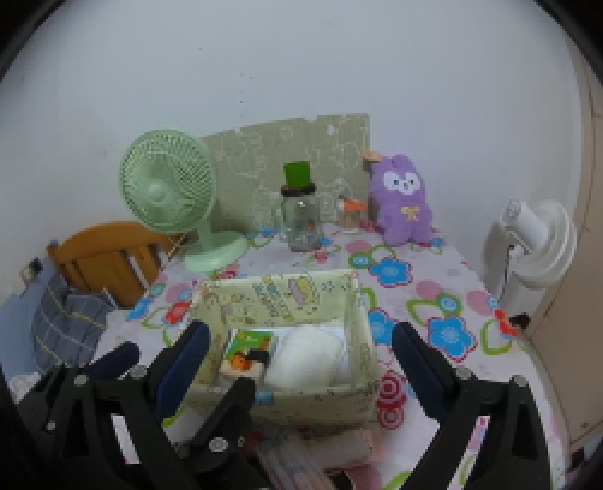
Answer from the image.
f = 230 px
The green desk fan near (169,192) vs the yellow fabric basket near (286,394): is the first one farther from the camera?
Yes
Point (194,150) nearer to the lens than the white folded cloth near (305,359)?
No
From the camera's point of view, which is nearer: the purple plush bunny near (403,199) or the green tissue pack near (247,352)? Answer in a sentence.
Comparing the purple plush bunny near (403,199) and the green tissue pack near (247,352), the smaller distance from the camera belongs to the green tissue pack.
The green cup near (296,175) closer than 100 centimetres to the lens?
Yes
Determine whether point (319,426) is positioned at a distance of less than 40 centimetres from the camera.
Yes
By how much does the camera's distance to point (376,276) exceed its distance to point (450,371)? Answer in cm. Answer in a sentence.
The depth of point (376,276) minus the depth of point (450,371) comes out to 33.3 centimetres.
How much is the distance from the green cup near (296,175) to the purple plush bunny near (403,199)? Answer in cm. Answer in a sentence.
The actual distance between the green cup near (296,175) and the purple plush bunny near (403,199) is close to 23.0 centimetres.
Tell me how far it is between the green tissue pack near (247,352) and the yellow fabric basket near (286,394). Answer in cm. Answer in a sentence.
The yellow fabric basket near (286,394) lies at a distance from the green tissue pack near (247,352) of about 12.2 centimetres.
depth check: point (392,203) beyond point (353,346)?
Yes
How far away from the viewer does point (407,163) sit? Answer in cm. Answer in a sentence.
From where the picture was taken, point (407,163) is about 48.2 centimetres away.
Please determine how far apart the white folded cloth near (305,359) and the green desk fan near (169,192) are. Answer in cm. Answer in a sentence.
The white folded cloth near (305,359) and the green desk fan near (169,192) sit about 34.2 centimetres from each other.
